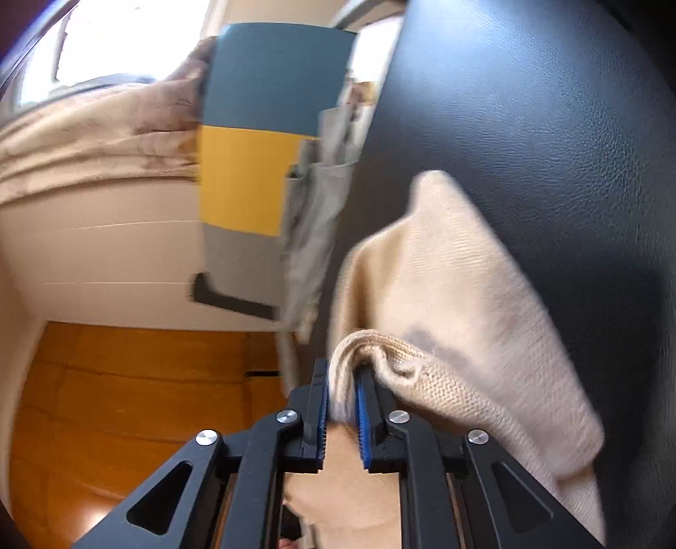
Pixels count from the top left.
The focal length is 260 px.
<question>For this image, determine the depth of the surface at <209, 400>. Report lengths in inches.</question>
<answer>48.3</answer>
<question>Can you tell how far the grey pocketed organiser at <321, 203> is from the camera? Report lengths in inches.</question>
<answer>27.1</answer>
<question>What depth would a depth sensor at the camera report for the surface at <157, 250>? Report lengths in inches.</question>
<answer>43.2</answer>
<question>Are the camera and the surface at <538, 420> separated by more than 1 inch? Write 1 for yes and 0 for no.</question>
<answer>1</answer>
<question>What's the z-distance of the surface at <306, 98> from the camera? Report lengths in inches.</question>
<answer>23.6</answer>
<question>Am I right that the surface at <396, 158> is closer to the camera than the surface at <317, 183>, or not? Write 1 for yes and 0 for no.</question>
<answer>1</answer>
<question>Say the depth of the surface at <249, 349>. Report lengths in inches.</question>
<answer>60.8</answer>
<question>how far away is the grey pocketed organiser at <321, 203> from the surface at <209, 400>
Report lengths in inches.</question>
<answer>46.7</answer>
